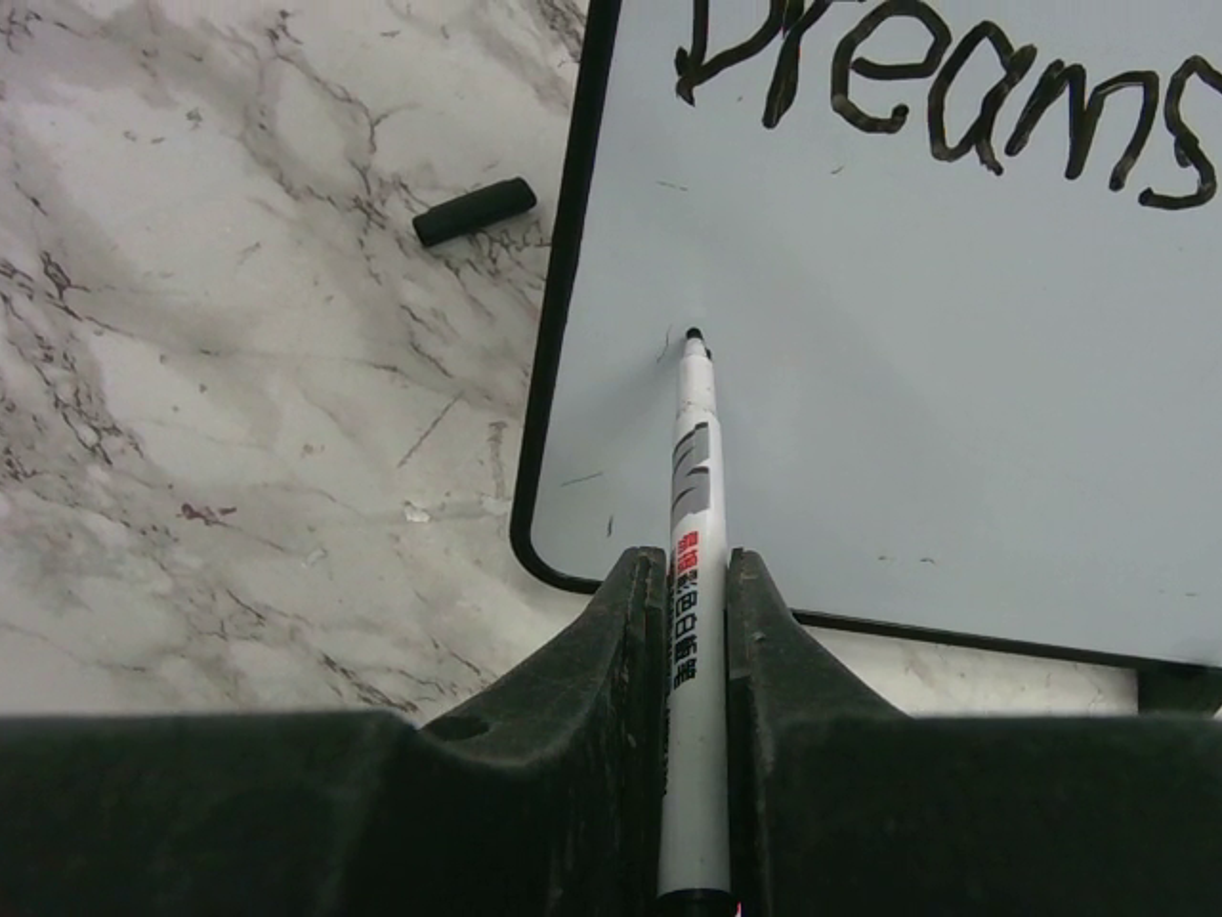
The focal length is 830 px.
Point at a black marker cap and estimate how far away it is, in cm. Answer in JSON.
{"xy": [497, 201], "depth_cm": 28.6}
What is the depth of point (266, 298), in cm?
26.2
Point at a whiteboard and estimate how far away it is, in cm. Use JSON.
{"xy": [1127, 419], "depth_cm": 21.9}
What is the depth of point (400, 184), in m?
0.287
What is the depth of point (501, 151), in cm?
30.2
